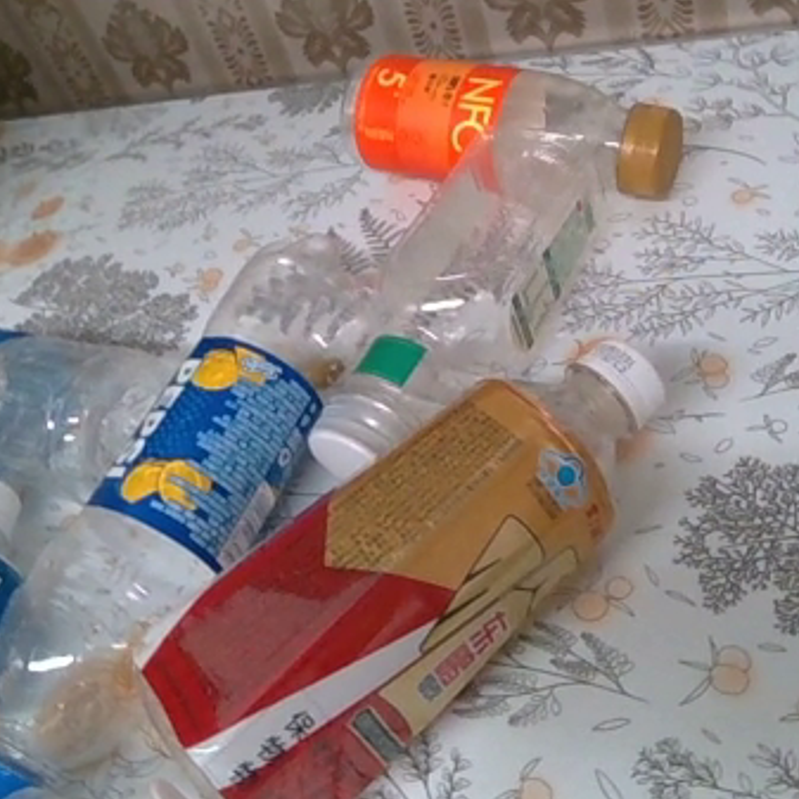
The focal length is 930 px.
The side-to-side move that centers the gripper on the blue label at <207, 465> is three inches to the left.
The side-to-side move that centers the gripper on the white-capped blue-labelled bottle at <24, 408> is six inches to the left.
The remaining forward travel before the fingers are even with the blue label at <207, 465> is eight inches.
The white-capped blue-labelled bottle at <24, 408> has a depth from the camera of fourteen inches.
